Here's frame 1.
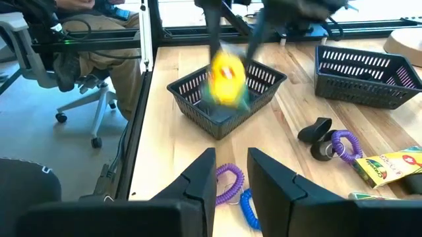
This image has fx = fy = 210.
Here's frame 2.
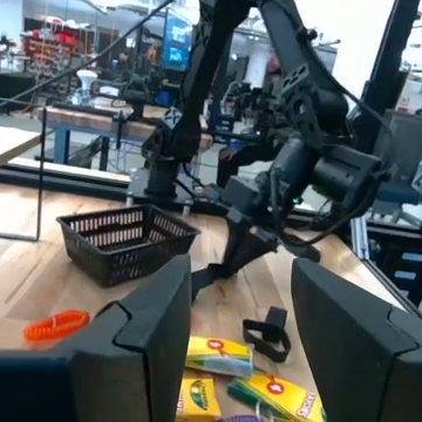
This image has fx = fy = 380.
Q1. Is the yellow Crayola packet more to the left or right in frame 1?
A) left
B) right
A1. B

